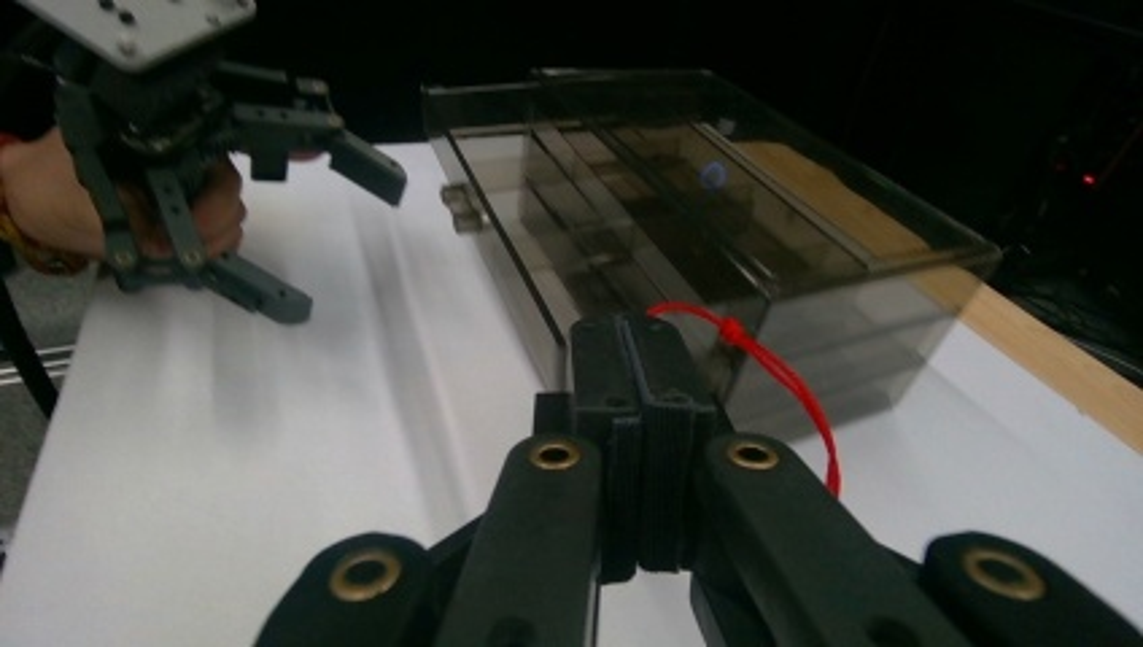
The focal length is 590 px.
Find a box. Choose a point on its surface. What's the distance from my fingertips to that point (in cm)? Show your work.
Where the fingertips would meet: at (616, 357), depth ~ 11.2 cm
Box: at (640, 192), depth ~ 26.8 cm
Forward = object depth - fingertip depth = 26.8 - 11.2 = 15.6 cm
Right of the fingertips ~ 2.3 cm
Down from the fingertips ~ -6.6 cm
Straight-line distance = sqrt(forward**2 + right**2 + down**2) = sqrt(15.6**2 + 2.3**2 + (-6.6)**2) = 17.1 cm
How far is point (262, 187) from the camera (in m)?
0.416
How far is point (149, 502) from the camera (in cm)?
22.8
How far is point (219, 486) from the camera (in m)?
0.237
